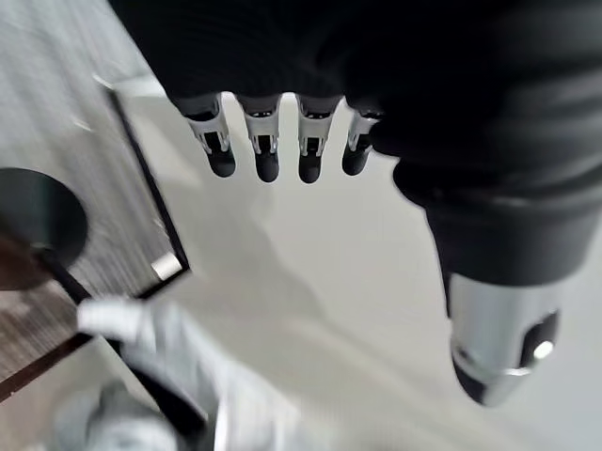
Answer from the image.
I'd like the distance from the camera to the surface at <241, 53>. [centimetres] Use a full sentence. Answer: Measured from the camera, the surface at <241, 53> is 7.0 cm away.
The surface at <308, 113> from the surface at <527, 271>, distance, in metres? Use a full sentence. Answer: The estimated distance from the surface at <527, 271> to the surface at <308, 113> is 0.112 m.
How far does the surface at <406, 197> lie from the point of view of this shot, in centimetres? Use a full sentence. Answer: The z-distance from the camera to the surface at <406, 197> is 7.7 cm.
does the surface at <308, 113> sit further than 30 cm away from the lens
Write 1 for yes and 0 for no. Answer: 0
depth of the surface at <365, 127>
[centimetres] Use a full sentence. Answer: From where the picture was taken, the surface at <365, 127> is about 13.8 cm away.
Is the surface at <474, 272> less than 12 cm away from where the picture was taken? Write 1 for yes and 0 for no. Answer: 1
